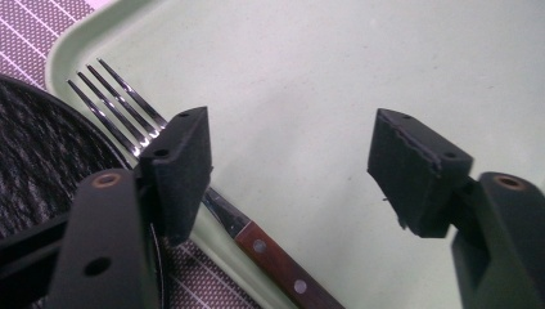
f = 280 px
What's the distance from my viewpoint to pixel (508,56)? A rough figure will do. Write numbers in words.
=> Two hundred millimetres.
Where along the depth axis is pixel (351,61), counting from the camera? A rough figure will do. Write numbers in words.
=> One hundred seventy-five millimetres.
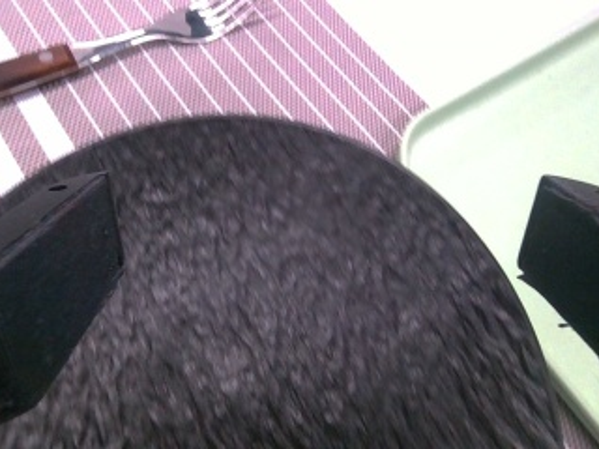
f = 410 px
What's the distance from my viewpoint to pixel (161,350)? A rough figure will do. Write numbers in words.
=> One hundred forty millimetres.
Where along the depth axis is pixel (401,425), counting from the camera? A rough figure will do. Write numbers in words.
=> One hundred thirty-six millimetres.
